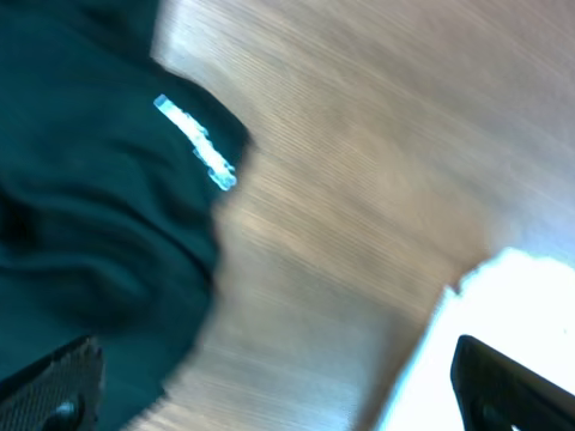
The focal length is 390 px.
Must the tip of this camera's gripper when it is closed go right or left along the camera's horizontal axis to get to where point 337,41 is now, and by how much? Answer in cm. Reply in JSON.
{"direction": "right", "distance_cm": 3.3}

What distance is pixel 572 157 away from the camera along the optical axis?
292 mm

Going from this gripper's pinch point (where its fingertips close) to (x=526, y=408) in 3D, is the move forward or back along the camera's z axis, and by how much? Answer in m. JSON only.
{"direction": "back", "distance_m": 0.027}

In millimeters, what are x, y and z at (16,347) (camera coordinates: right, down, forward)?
(-121, 59, 169)

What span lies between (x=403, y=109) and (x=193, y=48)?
0.448 feet

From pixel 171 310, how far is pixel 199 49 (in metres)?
0.15

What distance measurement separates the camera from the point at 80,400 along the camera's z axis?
0.08 meters

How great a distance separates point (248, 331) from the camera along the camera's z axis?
25.4cm

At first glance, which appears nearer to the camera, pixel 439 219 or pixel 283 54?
pixel 283 54

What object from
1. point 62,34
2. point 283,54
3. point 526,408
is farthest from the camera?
point 283,54

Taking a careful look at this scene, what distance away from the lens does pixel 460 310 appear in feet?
0.95

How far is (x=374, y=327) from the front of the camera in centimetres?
27.5

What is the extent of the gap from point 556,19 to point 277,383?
0.32 metres

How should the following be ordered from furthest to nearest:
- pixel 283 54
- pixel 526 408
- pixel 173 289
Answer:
pixel 283 54 → pixel 173 289 → pixel 526 408

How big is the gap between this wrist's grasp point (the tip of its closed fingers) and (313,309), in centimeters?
17.0

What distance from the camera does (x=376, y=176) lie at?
0.847ft

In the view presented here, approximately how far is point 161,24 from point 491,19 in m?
0.21

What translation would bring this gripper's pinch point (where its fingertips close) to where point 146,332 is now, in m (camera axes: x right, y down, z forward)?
(-0.066, 0.023, 0.093)

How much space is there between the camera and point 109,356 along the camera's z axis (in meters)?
0.18

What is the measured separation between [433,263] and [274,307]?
117 millimetres

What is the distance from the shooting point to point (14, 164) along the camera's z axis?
17.0 cm

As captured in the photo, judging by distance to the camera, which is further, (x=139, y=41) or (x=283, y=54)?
(x=283, y=54)

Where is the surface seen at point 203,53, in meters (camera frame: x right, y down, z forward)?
(-0.049, -0.093, 0.222)

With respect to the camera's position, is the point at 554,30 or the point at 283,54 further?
the point at 554,30

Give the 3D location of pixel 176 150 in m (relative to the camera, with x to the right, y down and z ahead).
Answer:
(-0.055, -0.033, 0.193)

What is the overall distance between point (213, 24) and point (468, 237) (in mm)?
222

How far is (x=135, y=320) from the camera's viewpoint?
0.621 feet
